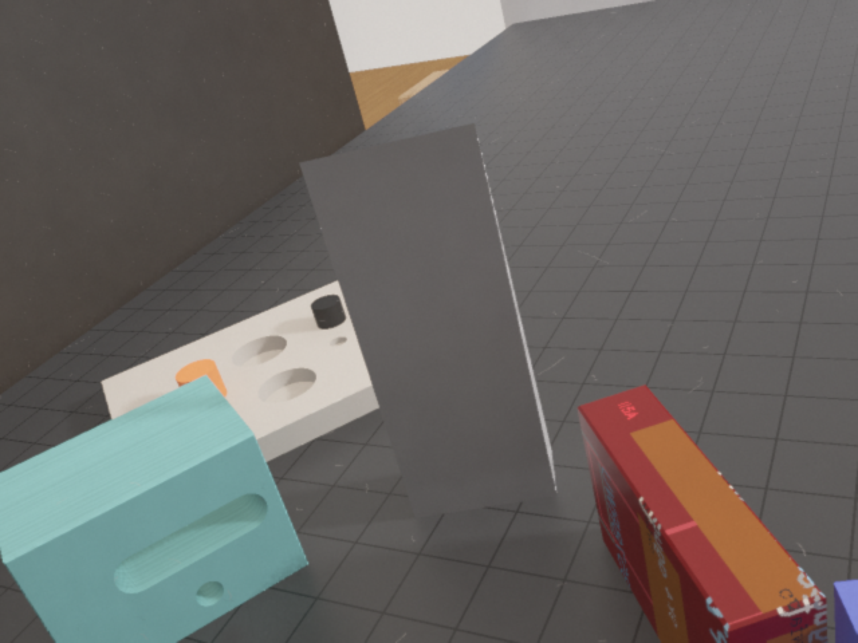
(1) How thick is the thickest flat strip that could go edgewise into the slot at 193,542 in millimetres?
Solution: 14 mm
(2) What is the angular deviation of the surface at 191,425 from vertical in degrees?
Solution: 90°
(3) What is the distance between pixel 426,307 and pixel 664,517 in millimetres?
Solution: 101 mm
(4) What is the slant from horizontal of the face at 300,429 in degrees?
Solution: 90°
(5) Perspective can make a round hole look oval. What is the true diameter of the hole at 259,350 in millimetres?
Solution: 29 mm
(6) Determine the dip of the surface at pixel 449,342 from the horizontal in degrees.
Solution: 90°
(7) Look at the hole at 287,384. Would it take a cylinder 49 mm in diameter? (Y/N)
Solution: N
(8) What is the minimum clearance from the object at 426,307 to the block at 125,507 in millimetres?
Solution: 42 mm
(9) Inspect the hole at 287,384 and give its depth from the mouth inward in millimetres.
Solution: 8 mm
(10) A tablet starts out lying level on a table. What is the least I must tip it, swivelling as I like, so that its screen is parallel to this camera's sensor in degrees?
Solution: 63°
